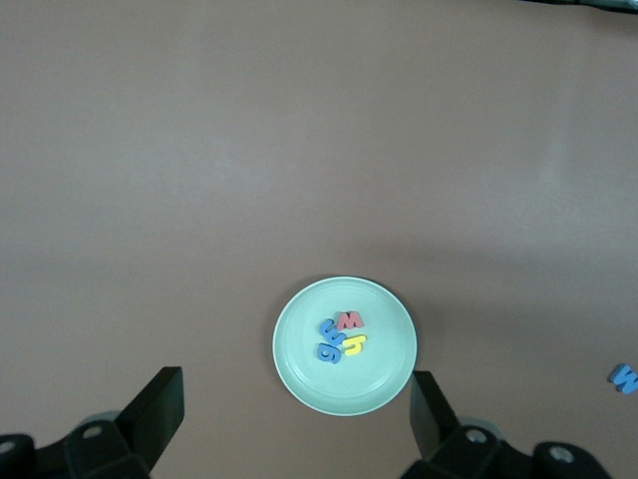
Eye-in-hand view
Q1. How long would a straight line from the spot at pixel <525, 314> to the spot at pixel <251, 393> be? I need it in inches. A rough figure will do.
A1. 16 in

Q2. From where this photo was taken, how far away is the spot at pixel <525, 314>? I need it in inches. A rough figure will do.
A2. 22 in

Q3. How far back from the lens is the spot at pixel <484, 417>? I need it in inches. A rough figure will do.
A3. 22 in

